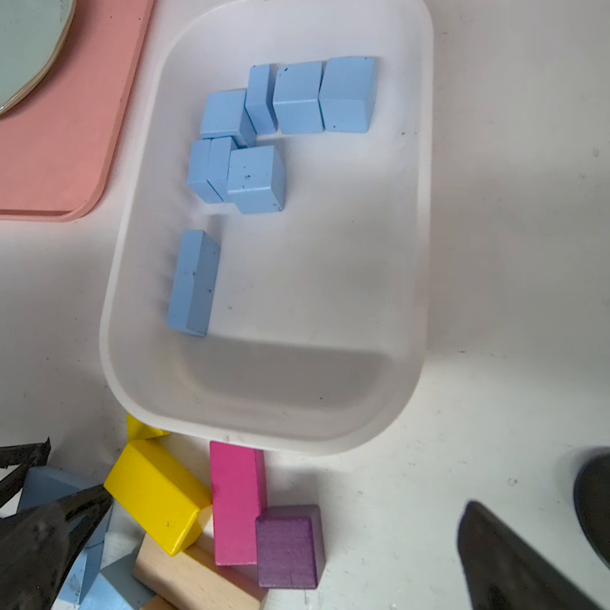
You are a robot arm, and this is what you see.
Measured left/right from the fingertips, the tray @ (323, 293) sits 3.7 cm to the right.
Measured along the approach axis, the fingertips are short of the tray @ (323, 293) by 16.1 cm.
